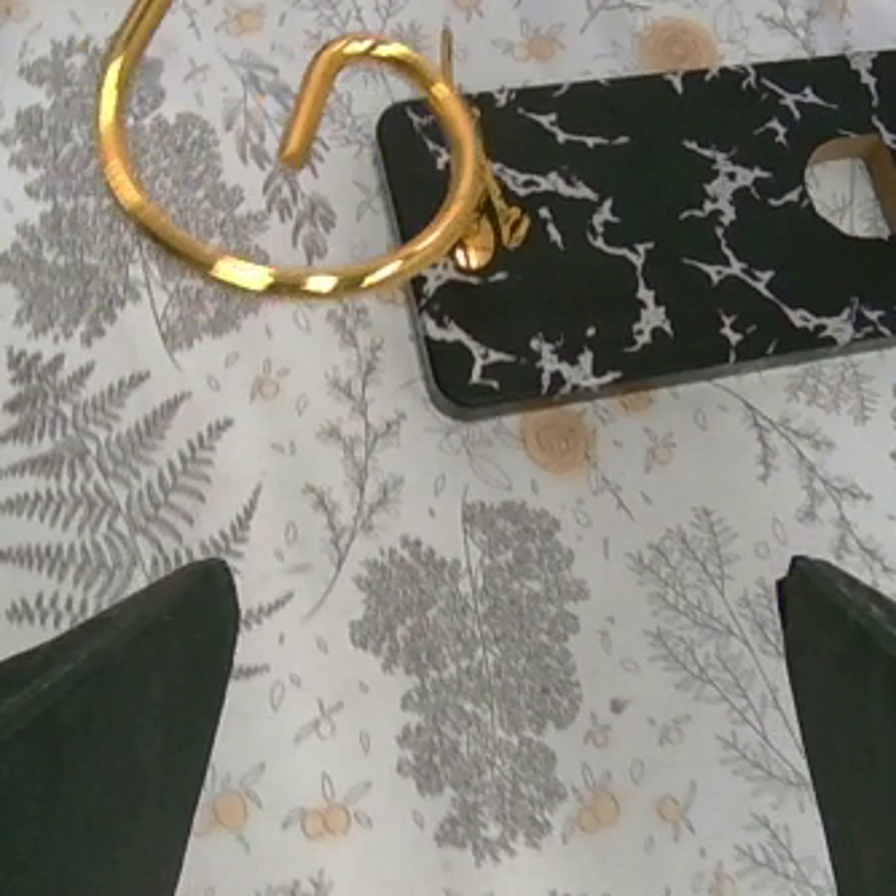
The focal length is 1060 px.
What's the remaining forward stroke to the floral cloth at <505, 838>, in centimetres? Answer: 5.3 centimetres
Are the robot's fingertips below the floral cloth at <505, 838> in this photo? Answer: no
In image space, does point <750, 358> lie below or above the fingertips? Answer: above
